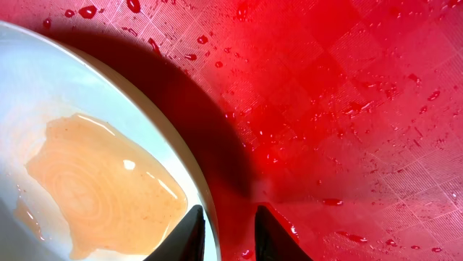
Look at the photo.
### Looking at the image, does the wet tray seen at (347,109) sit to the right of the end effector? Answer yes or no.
Yes.

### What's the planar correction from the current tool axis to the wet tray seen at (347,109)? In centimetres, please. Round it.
Go 4 cm to the right and 4 cm up.

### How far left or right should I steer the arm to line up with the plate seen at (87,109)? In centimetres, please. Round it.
From here, 6 cm to the left.

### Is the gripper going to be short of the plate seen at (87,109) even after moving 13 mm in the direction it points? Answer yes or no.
Yes.

